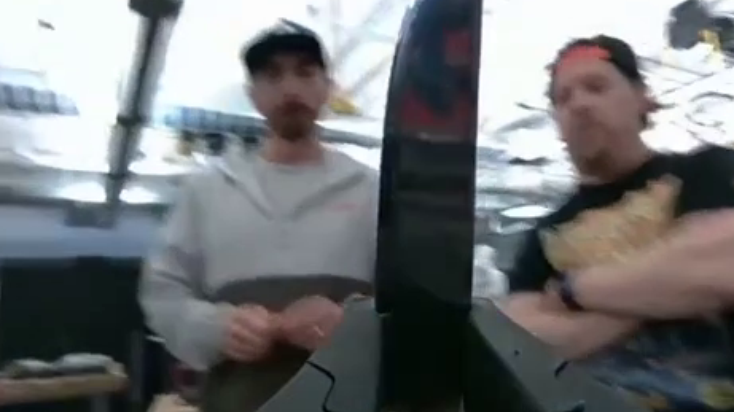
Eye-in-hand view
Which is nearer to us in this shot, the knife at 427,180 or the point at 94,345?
The knife at 427,180

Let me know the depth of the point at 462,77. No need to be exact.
4 in

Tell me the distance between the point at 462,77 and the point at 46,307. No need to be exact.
179 in

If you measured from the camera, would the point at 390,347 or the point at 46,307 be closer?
The point at 390,347

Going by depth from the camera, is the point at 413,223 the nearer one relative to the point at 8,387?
Yes

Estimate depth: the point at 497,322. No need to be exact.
4 in

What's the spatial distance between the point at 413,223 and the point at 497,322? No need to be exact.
1 in

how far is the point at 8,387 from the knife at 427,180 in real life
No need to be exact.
101 in

